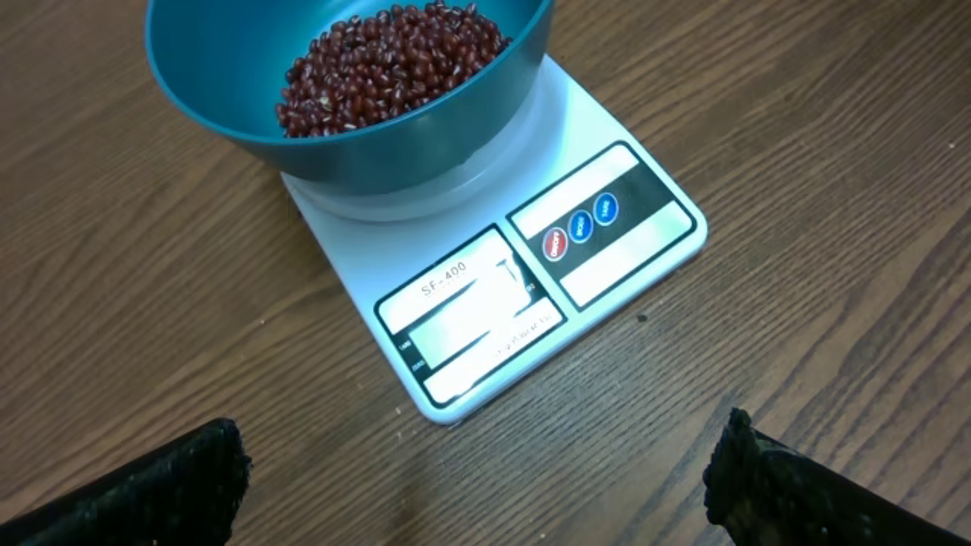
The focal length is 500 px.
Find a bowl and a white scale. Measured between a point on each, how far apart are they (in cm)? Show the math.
Bowl: pixel (223, 44), depth ≈ 22.6 cm
White scale: pixel (490, 258), depth ≈ 22.3 cm
Difference in the image plane ≈ 15.8 cm
Depth difference = 22.6 − 22.3 = 0.3 cm
Total distance = √(difference in the image plane² + depth difference²) = √(15.8² + 0.3²) = 15.8 cm
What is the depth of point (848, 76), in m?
0.254
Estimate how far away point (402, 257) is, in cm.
22.8
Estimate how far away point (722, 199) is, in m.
0.239
